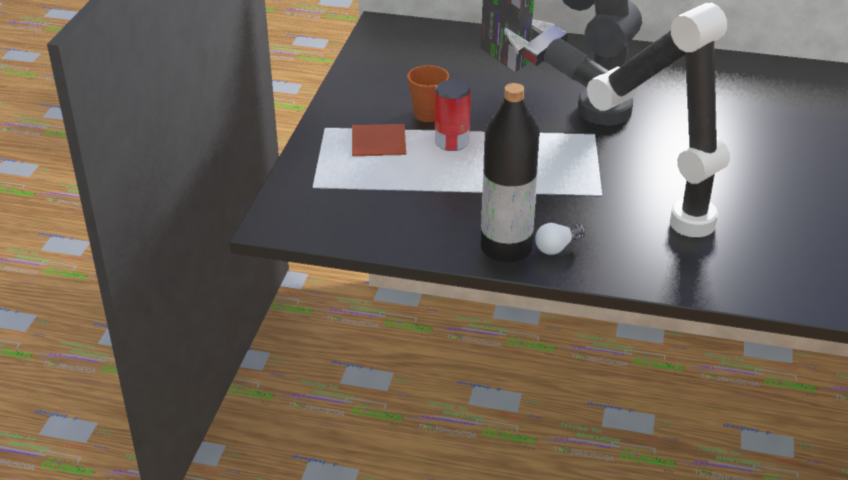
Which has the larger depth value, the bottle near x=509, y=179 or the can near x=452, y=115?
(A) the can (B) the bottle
A
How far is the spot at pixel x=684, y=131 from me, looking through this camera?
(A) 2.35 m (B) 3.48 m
A
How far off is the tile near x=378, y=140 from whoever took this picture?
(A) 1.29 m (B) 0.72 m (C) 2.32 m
C
